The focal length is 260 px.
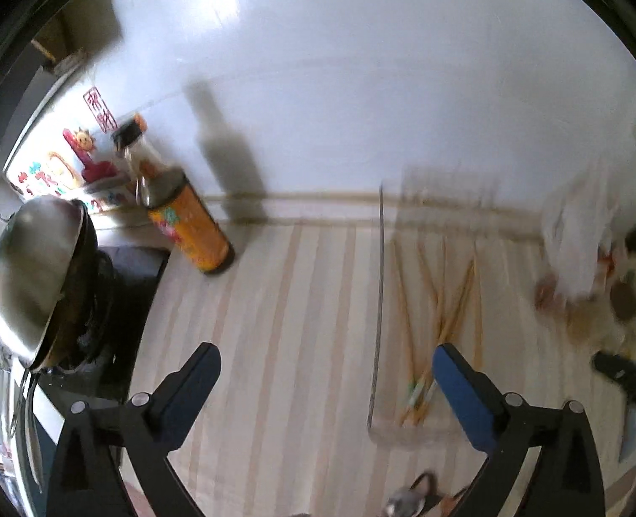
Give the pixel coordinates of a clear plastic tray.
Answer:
(380,302)

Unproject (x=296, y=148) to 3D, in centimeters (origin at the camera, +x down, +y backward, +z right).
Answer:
(-12.8, -28.3, -2.5)

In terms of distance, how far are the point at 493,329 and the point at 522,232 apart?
6.63 inches

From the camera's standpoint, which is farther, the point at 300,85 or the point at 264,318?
the point at 264,318

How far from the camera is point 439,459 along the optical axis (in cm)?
19.6

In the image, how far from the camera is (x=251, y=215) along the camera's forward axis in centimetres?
38.5

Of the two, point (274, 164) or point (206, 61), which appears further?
point (274, 164)

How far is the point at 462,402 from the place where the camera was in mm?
69

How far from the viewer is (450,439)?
0.21 meters

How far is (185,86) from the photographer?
8.24 inches

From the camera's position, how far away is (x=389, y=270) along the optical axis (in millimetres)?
320

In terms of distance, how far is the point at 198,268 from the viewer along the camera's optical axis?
0.34 m

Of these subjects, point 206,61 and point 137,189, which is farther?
point 137,189

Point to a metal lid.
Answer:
[31, 273]

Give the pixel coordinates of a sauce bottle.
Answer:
(183, 210)

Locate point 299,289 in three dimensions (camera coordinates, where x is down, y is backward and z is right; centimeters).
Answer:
(3.8, -32.5, -2.4)

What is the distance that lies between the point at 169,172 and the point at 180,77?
0.358ft

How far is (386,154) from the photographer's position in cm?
27.1

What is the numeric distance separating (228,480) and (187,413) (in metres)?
0.26

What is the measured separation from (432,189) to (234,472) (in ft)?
1.40
